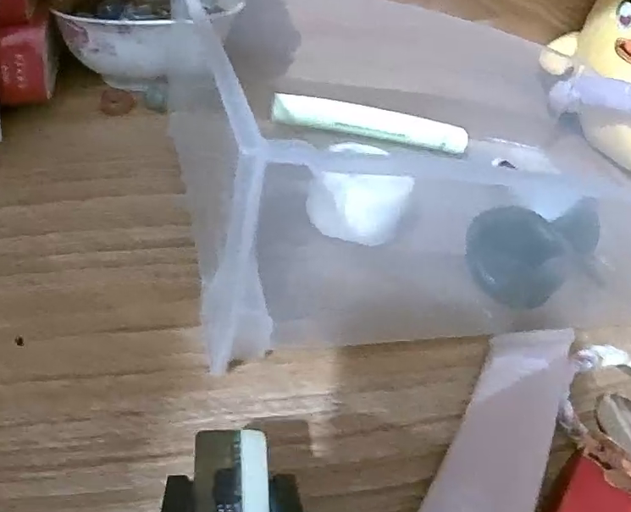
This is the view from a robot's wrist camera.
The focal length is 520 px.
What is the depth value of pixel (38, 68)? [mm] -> It's 217 millimetres away.
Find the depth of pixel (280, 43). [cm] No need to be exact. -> About 25 centimetres.
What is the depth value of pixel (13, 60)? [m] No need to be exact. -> 0.21 metres.
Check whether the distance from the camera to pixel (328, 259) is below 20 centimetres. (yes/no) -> yes
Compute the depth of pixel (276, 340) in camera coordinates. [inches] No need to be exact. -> Somewhere near 6 inches.
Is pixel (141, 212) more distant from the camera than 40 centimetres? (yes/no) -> no
